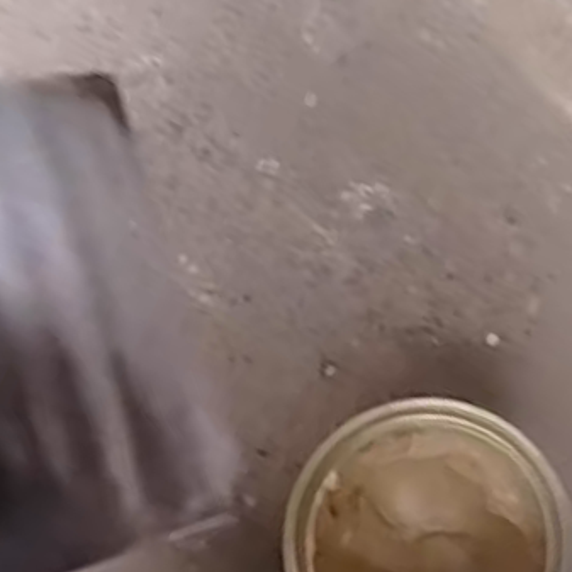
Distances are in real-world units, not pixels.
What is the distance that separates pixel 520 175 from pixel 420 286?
0.115 meters

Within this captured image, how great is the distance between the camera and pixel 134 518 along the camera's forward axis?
299mm

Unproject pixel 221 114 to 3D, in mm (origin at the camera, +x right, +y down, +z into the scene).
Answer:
(-48, -131, 843)

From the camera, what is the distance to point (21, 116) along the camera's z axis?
0.304 m

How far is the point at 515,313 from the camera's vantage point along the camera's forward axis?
766 millimetres

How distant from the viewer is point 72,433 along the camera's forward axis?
11.76 inches

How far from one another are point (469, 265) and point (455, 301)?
29 millimetres

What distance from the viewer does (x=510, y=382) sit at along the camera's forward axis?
2.476 ft

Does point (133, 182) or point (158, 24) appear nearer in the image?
point (133, 182)

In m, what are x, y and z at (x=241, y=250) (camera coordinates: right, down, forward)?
(-0.032, -0.026, 0.800)

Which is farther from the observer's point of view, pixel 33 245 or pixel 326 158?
pixel 326 158

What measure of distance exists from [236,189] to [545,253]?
238 millimetres

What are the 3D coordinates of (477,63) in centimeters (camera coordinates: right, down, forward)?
(15.0, -17.2, 83.2)

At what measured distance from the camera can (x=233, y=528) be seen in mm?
731

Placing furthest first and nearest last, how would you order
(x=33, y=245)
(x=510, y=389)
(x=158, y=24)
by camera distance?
1. (x=158, y=24)
2. (x=510, y=389)
3. (x=33, y=245)

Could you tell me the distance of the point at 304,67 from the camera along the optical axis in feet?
2.789

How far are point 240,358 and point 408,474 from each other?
0.490 feet

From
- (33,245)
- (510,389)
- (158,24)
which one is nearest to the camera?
(33,245)

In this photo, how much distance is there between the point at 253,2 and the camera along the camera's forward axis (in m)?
0.871

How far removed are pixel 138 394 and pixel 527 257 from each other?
1.730ft

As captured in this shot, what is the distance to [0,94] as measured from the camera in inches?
11.96

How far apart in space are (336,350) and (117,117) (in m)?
0.474
